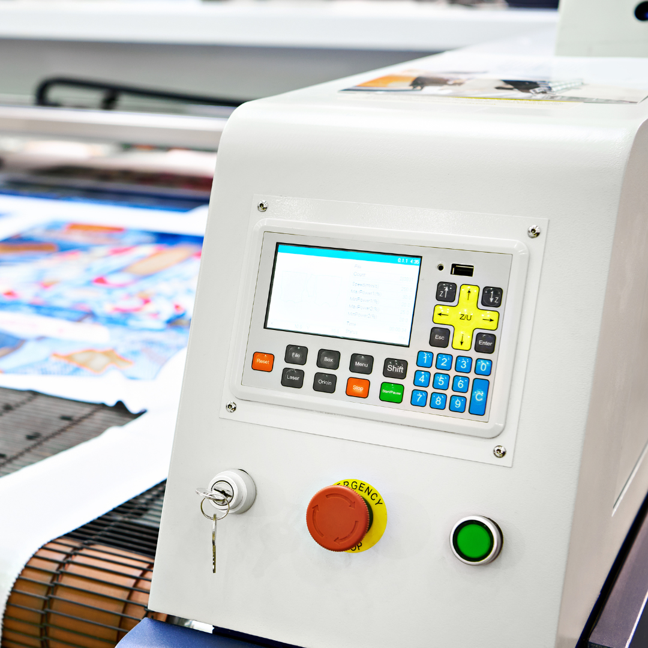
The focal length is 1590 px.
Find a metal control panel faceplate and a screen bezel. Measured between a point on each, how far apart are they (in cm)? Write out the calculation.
Metal control panel faceplate: at (393, 365), depth ≈ 100.9 cm
Screen bezel: at (341, 337), depth ≈ 102.6 cm
Difference across the image ≈ 3.6 cm
Depth difference = 102.6 - 100.9 = 1.7 cm
Total distance = √(difference across the image² + depth difference²) = √(3.6² + 1.7²) = 4.0 cm
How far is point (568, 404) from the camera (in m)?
0.97
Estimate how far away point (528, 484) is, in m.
0.98
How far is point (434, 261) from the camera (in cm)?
100.5
